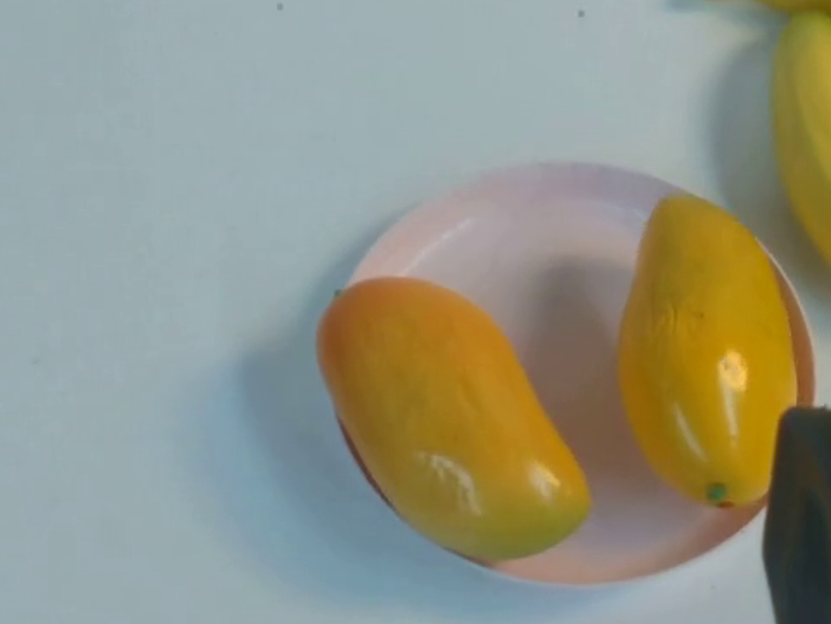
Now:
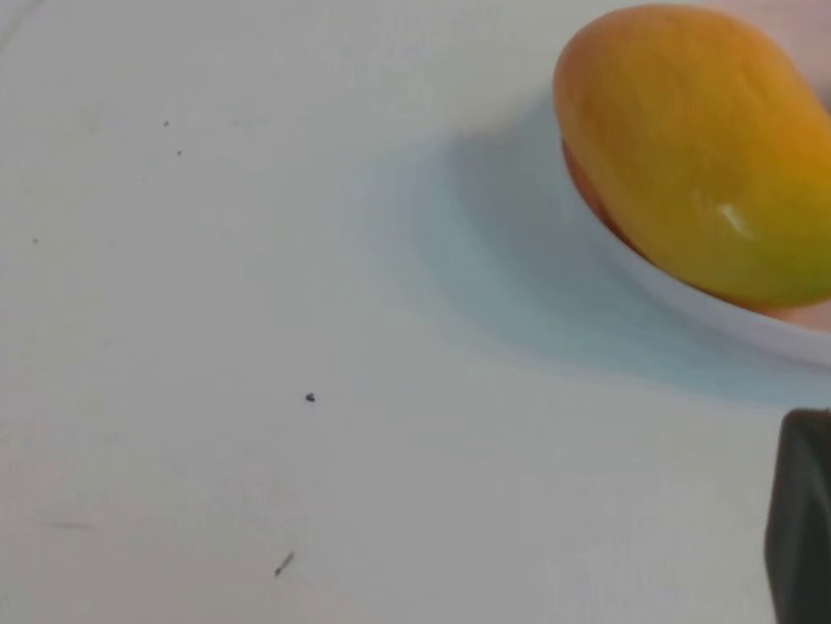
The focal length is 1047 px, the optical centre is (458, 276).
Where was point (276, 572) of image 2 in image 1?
out of view
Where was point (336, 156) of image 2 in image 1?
[138, 393]
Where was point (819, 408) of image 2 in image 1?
[544, 615]
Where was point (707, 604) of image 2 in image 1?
out of view
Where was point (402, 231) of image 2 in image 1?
[209, 476]
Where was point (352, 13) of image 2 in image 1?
[122, 200]
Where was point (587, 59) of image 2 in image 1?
[340, 351]
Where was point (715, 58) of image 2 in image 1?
[438, 366]
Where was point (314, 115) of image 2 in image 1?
[109, 343]
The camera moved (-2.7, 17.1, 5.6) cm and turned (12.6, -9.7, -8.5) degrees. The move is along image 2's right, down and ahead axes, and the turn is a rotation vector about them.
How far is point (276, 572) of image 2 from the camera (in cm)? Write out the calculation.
In image 1: out of view, so can't triangulate
Estimated depth: about 24.9 cm
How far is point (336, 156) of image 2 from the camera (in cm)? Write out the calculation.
In image 1: (138, 393)
Lens distortion: small
Corrected for the turn = (138, 393) rotated by (-12.6, 9.7, 8.5) degrees = (283, 589)
Parallax in y = 589 - 156 = 433 px
Pixels from centre = 589 - 276 = 313 px
Depth = (focal length * move down - pixels from centre * move ahead) / parallax = (1047 * 17.1 - 313 * 5.6) / 433 = (17903.7 - 1752.8) / 433 = 16150.9 / 433 = 37.3 cm
